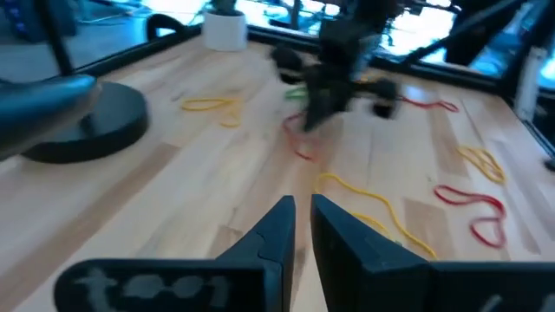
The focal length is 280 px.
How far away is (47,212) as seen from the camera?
0.821ft

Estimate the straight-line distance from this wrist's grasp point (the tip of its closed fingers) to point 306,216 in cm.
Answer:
18.1

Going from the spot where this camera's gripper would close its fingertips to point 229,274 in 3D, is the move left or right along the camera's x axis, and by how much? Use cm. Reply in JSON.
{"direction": "left", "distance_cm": 1.6}

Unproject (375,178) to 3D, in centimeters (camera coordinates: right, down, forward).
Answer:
(11.9, 2.4, 34.5)

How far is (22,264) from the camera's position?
21.2cm

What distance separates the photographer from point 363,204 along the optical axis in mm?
307

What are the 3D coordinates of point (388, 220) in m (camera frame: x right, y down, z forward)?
(0.114, 0.064, 0.294)

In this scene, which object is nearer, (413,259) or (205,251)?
(413,259)

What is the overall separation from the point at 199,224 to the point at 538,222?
377 mm

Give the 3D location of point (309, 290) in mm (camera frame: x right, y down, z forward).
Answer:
(24, 106, 225)

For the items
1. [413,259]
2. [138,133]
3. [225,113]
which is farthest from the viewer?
[225,113]

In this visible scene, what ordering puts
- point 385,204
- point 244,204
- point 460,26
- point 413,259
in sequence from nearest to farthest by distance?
point 413,259 < point 244,204 < point 385,204 < point 460,26

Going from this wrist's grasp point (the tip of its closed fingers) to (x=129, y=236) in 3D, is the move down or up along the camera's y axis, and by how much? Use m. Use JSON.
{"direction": "down", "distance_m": 0.048}

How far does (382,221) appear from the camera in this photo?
292mm

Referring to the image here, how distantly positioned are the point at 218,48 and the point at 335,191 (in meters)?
0.475

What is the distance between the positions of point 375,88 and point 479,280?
0.353 meters

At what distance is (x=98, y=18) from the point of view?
349.8 centimetres

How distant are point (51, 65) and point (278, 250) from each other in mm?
3139

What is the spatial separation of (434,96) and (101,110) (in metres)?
0.594

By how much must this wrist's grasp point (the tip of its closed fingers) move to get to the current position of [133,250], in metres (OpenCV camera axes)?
(-0.132, 0.057, 0.123)

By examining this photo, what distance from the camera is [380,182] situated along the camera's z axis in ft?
1.121

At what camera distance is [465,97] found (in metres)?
0.604

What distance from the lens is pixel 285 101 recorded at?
479 mm

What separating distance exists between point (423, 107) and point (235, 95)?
1.156 feet

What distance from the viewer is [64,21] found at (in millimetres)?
2887

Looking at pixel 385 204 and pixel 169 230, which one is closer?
pixel 169 230

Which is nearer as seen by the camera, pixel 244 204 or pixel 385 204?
pixel 244 204
